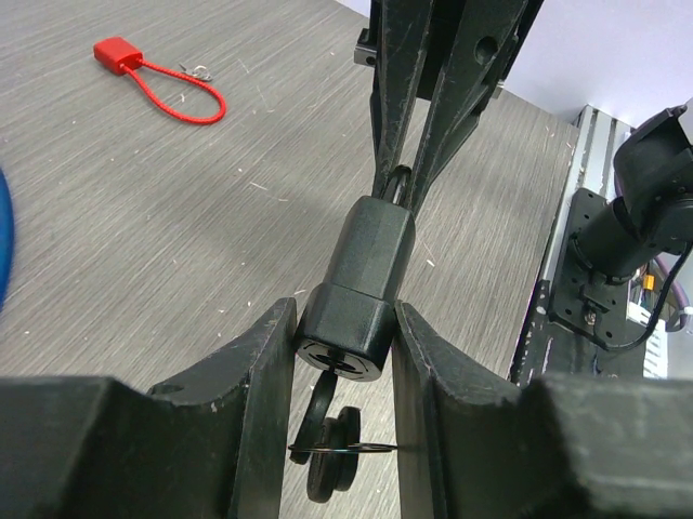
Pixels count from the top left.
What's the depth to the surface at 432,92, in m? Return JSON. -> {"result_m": 0.19}
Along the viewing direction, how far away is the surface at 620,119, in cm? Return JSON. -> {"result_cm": 62}
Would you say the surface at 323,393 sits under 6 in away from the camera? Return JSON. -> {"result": true}
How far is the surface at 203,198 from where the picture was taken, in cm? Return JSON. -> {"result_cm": 36}
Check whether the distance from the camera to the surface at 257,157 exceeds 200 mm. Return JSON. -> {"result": true}
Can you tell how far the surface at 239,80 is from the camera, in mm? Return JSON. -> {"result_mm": 465}
